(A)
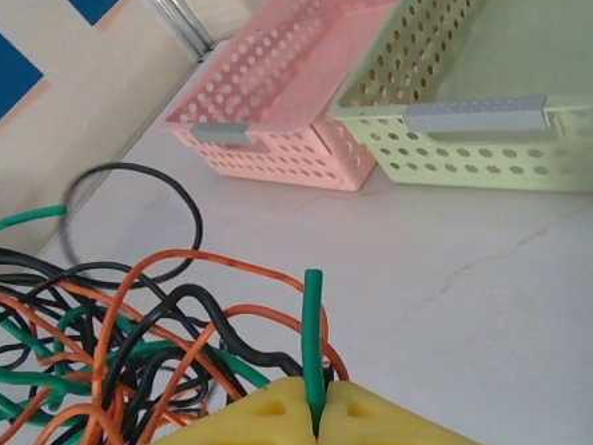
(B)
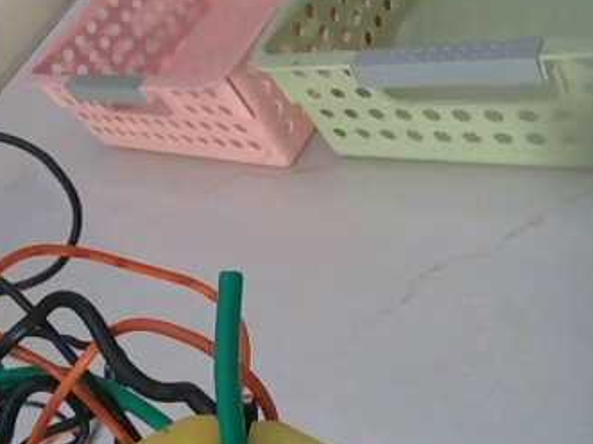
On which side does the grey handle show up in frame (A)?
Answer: Right
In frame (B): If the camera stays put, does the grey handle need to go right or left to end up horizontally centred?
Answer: Left
